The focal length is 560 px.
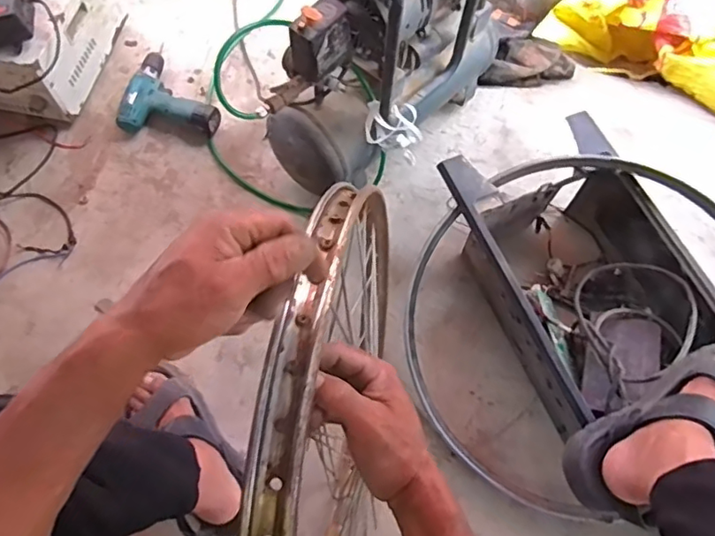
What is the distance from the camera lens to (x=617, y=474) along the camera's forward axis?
0.674 m

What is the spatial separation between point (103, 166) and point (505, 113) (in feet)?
2.636

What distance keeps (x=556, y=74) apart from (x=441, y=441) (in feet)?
2.605

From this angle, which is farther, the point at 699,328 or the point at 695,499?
the point at 699,328

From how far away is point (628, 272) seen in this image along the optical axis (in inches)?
38.71

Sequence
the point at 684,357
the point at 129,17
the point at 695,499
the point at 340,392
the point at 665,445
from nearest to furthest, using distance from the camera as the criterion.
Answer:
the point at 340,392 → the point at 695,499 → the point at 665,445 → the point at 684,357 → the point at 129,17

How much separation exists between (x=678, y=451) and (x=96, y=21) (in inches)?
47.29

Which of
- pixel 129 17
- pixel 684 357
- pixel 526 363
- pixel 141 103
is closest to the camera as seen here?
pixel 684 357

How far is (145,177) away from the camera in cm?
103.3

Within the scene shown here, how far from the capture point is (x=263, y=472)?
0.393 m

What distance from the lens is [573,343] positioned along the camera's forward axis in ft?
3.001

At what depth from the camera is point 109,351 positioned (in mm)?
330

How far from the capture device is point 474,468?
0.865 meters

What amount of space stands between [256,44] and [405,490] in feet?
3.343

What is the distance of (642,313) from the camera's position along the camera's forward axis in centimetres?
90.5

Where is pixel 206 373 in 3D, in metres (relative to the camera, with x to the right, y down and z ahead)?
(-0.261, 0.181, 0.965)

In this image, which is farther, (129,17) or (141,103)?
(129,17)

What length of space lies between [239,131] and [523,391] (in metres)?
0.709

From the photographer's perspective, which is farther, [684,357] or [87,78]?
[87,78]

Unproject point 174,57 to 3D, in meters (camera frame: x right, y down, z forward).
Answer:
(-0.390, -0.448, 1.158)

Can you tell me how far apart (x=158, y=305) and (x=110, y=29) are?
1.048 meters

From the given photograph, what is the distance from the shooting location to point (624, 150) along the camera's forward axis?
1122mm

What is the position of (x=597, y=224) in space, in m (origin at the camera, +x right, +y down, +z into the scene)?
(0.411, -0.076, 0.986)
